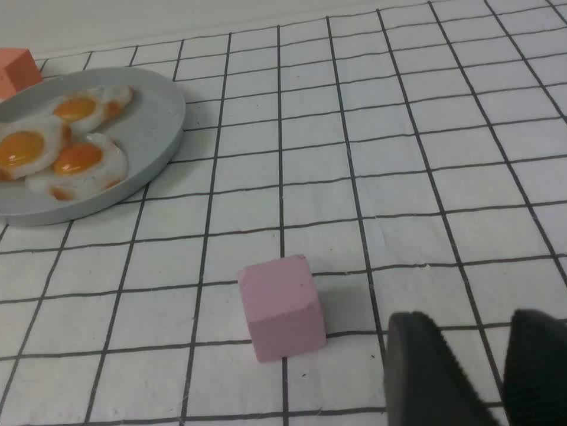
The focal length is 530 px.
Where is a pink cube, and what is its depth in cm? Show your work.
Position in the image: (278, 289)
Endpoints: (270, 260), (294, 355)
Span in pixels = sqrt((294 - 270)^2 + (355 - 260)^2) = 98 px
Physical span: about 4.7 cm
Distance from the camera = focal length * physical span / span in pixels = 530 * 4.7 / 98 = 25.4 cm
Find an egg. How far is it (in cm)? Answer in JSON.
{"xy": [10, 149], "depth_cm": 40.4}
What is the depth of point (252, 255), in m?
0.32
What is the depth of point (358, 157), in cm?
36.6
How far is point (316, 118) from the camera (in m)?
0.41
